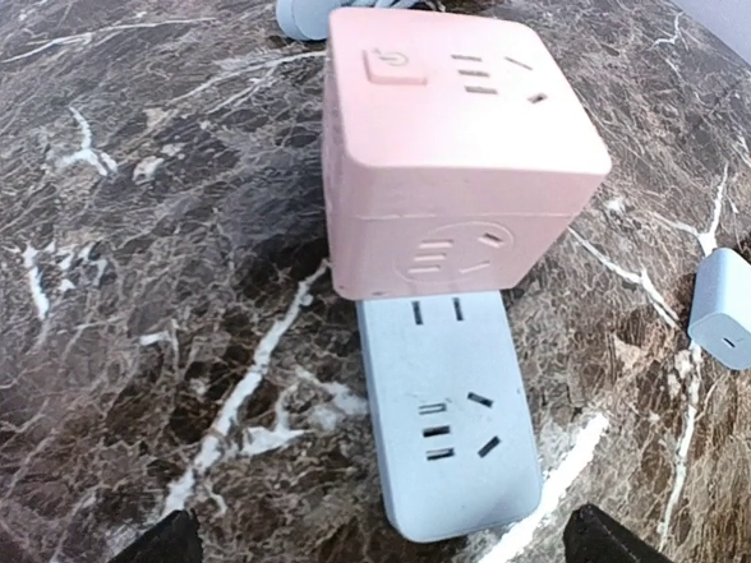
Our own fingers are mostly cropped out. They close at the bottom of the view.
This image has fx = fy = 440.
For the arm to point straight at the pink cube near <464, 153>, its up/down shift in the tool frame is 3.2 inches up.
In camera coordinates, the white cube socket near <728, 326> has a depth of 5.9 inches.
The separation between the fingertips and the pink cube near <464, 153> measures 3.4 inches.
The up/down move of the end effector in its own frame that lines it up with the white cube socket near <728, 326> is 0.7 inches up.
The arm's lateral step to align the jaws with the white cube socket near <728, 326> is 5.9 inches to the right.
